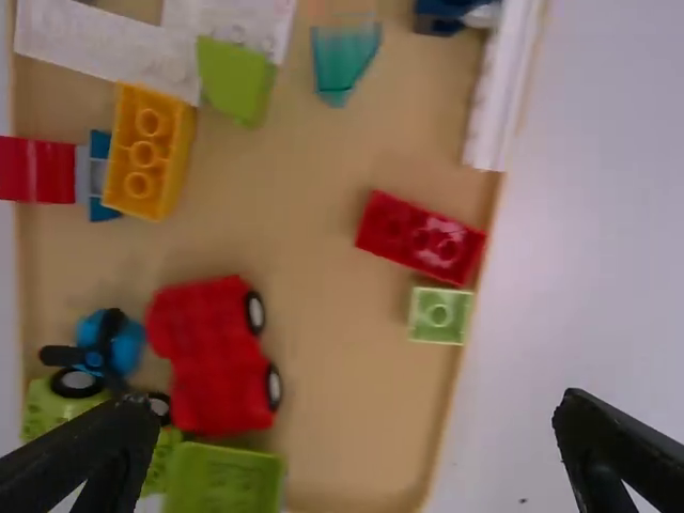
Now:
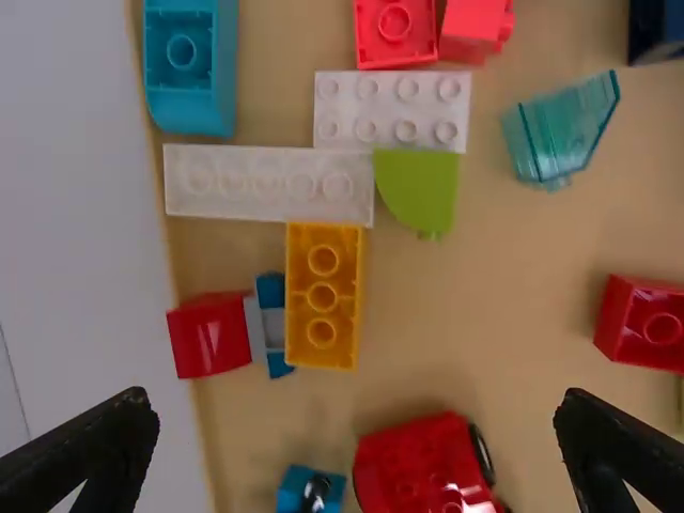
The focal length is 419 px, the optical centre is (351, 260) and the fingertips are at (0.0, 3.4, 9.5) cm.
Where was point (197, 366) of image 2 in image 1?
[20, 190]
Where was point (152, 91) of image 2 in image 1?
out of view
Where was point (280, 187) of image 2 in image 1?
[125, 53]
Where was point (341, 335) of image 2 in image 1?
[155, 190]
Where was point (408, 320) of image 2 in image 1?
[219, 196]
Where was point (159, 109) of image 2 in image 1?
out of view
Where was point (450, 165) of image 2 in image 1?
[259, 66]
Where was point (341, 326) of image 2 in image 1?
[156, 183]
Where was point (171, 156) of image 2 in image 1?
out of view
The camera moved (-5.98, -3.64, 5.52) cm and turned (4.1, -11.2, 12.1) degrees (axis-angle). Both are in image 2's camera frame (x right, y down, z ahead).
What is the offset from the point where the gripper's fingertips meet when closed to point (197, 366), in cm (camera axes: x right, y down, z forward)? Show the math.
Match in image 1: (20, 190)
Lens distortion: small
Corrected for the turn = (20, 190) rotated by (-4.1, 11.2, -12.1) degrees = (134, 281)
Parallax in y = 281 - 366 = -85 px
Pixels from centre = 281 - 260 = 21 px
Depth = (focal length * move down - pixels from centre * move ahead) / parallax = (419 * (-3.64) - 21 * 5.52) / (-85) = (-1525.16 - 115.92) / (-85) = -1641.08 / (-85) = 19.3 cm
Right of the camera = (x - centre x) * depth / focal length = (197 - 351) * 19.3 / 419 = -7.1 cm
Down from the camera = (y - centre y) * depth / focal length = (366 - 260) * 19.3 / 419 = 4.9 cm
From the fingertips = (right, down, depth) - fingertips = (-7.1, 4.9, 19.3) - (0.0, 3.4, 9.5) = (-7.1, 1.5, 9.8) cm
Would the fingertips close on that exact spot? no
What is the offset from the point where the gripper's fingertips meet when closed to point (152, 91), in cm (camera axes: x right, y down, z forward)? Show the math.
Match in image 1: out of view, so can't triangulate
Estimated depth: about 17.6 cm
Right of the camera: about -8.5 cm
Down from the camera: about -7.2 cm
From the fingertips = (right, down, depth) - fingertips = (-8.5, -7.2, 17.6) - (0.0, 3.4, 9.5) = (-8.5, -10.6, 8.1) cm
Would the fingertips close on that exact spot? no
